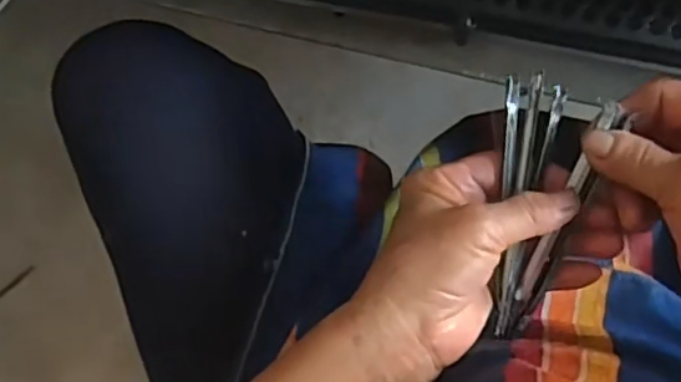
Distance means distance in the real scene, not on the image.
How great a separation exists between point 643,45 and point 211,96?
269 mm

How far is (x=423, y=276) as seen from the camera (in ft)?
1.026

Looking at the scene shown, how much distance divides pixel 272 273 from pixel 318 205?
63mm

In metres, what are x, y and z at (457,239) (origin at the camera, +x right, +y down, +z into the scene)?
(0.053, 0.022, 0.315)

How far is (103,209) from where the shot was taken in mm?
477

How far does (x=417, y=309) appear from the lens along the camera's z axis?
1.023ft

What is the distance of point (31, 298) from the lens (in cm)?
110.7

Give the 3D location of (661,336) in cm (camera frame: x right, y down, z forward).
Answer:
(19.2, 8.7, 40.6)

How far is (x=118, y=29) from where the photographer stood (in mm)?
489

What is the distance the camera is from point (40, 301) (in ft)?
3.642

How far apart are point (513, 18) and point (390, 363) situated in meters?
0.190

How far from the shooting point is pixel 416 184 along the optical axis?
0.350 m

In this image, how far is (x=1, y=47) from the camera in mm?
1065

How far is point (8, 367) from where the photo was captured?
1110 mm

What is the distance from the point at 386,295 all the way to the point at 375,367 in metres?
0.032

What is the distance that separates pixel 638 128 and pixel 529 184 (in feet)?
0.193

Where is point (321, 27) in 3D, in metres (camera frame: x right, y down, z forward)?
(-0.010, -0.105, 0.457)

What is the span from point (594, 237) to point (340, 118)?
0.668 metres
